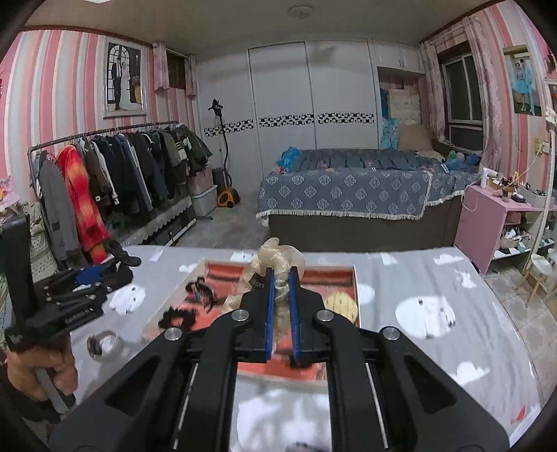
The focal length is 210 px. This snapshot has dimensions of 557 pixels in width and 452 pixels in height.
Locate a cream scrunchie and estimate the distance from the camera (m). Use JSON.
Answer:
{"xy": [276, 261], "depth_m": 0.132}

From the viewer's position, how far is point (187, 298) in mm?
390

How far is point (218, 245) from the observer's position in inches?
84.82

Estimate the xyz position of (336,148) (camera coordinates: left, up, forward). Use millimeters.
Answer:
(-912, 1125, 3132)

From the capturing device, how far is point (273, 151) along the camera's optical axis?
132.37 inches

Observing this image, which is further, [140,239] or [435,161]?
[435,161]

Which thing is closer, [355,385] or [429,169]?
[355,385]

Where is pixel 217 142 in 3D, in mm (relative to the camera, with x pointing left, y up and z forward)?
(1047, 1350, 3423)

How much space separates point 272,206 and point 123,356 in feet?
4.480

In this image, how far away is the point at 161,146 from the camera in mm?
1901

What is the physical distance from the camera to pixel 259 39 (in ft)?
8.328

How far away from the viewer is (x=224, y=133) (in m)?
3.128

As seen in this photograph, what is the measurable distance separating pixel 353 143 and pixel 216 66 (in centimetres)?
262.8

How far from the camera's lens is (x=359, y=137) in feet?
9.967

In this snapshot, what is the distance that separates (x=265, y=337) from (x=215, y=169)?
3448 millimetres

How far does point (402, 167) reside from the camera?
2.104m

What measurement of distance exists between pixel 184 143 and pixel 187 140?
65mm

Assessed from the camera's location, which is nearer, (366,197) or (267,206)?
(366,197)
